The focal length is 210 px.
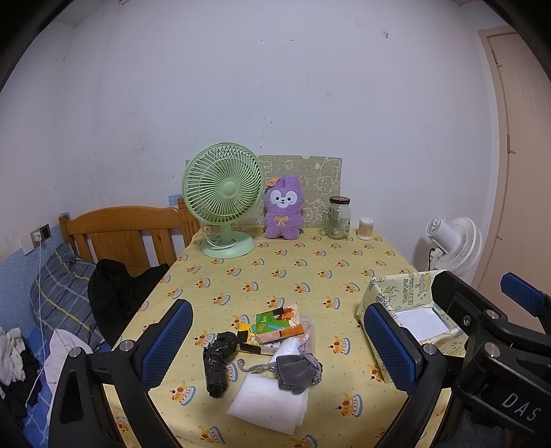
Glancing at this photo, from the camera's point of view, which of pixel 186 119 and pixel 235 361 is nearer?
pixel 235 361

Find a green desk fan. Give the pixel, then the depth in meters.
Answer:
(224,203), 0.514 meters

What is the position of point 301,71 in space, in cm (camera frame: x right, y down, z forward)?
(8.6, -62.7, 59.9)

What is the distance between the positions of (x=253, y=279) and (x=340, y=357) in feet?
0.940

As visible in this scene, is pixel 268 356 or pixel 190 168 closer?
pixel 268 356

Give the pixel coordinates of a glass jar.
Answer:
[335, 216]

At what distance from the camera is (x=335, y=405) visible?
0.217m

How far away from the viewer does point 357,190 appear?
0.786 m

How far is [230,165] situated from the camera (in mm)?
492

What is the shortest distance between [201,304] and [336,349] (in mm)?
287

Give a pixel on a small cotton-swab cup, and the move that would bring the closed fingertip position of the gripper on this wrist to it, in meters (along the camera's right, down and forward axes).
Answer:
[365, 228], offset (0.317, -0.080, 0.587)

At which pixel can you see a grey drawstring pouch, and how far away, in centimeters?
(296,372), 22.1 centimeters

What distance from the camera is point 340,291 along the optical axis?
46.5 centimetres

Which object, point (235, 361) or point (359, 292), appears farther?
point (359, 292)

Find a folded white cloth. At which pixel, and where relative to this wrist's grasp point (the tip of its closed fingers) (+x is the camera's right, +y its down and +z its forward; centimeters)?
[270, 403], offset (-0.8, 16.3, 7.4)

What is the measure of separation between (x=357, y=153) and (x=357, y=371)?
733mm

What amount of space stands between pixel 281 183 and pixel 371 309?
679mm

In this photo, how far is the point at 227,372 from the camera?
0.900ft

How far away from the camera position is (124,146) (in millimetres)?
676

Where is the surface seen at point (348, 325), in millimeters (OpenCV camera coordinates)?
(133, 159, 362)

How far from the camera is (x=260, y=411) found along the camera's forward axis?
0.643 ft

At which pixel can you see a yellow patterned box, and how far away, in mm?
[403, 296], 343 mm

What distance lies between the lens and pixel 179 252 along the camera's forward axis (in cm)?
86.7
